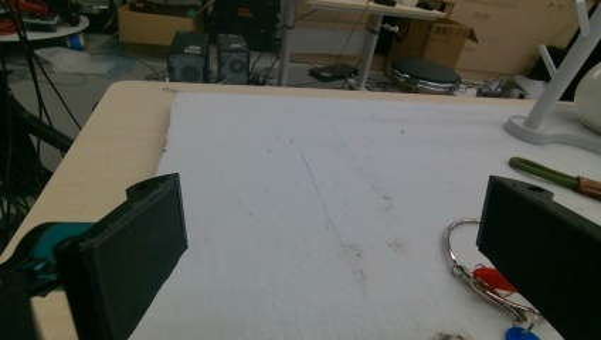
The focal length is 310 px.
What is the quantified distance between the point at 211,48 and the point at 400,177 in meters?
1.612

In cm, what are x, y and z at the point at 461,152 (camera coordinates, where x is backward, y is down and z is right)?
(-36.5, -2.0, 19.4)

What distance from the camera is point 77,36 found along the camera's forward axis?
2.186m

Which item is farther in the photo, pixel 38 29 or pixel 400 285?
pixel 38 29

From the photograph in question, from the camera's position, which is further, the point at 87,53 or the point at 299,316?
the point at 87,53

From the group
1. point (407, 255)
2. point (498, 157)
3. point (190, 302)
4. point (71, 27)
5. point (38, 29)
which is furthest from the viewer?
point (71, 27)

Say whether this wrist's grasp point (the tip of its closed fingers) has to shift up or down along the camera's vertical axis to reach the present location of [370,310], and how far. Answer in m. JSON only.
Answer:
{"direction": "down", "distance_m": 0.079}

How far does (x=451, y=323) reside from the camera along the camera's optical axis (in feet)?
0.604

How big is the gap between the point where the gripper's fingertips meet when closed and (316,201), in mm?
146

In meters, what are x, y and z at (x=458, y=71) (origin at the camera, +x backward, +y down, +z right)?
(-2.779, -0.886, 1.451)

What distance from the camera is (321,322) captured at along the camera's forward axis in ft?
0.570

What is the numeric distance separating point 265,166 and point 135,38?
2389 millimetres

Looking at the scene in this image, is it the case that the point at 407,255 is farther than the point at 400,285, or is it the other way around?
the point at 407,255

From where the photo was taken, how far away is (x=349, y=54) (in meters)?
2.007

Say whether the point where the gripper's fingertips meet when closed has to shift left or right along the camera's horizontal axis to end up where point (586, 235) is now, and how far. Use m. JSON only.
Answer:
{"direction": "right", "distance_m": 0.048}

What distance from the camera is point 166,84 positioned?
1.455 feet

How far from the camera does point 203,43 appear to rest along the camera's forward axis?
1535mm

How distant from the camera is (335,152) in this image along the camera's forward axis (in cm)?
32.4

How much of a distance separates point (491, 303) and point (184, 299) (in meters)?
0.192

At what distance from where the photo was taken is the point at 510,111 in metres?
0.508

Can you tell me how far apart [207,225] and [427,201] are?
0.191 meters

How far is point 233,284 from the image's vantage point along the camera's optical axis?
186 mm

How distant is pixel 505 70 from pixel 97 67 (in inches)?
132.41

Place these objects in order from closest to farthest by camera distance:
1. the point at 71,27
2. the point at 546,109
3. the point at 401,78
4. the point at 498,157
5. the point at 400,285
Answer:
the point at 400,285, the point at 498,157, the point at 546,109, the point at 401,78, the point at 71,27

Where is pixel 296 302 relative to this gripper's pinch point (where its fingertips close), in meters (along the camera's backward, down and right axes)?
(-0.069, 0.073, -0.012)

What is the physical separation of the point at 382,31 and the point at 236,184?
8.740ft

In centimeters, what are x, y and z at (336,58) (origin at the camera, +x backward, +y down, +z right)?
(-254.3, -91.3, 31.0)
